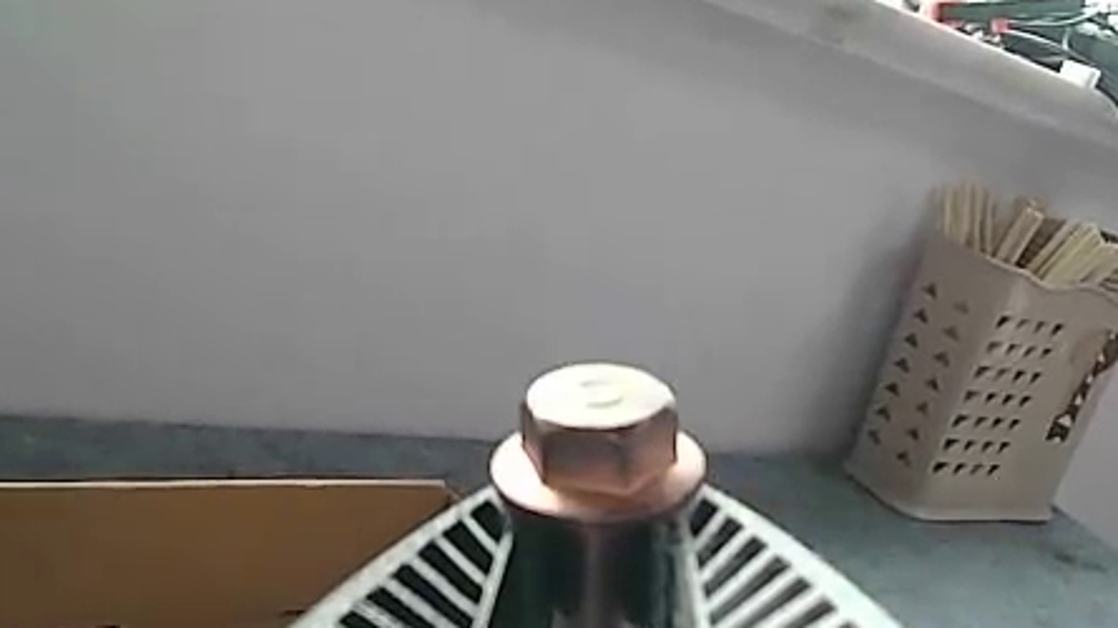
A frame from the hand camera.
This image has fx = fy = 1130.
How much jaw opening does the bolt require? Give it in inches. Leave out the unit.
Answer: 0.7
Depth-wise, the cardboard box near (99, 606) or the bolt: which comes first?
Answer: bolt
